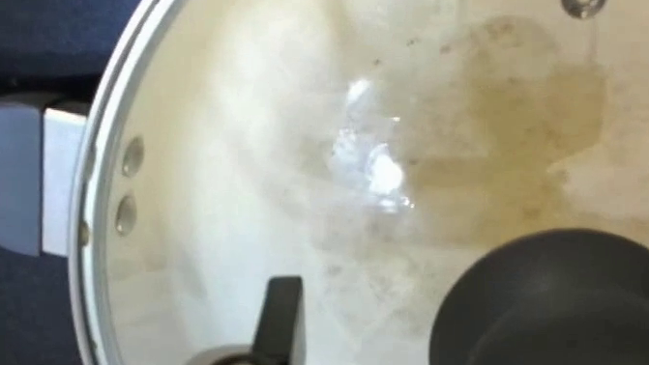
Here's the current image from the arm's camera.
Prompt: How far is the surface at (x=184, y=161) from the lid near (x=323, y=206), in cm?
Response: approx. 5.2 cm

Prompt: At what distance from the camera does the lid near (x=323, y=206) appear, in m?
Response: approx. 0.264 m

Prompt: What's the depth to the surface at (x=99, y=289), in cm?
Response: approx. 21.4 cm

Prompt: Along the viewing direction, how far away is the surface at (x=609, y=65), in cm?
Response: approx. 23.9 cm

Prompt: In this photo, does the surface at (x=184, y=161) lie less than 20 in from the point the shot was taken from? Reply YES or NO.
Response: YES

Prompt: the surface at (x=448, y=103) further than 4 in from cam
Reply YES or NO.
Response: YES

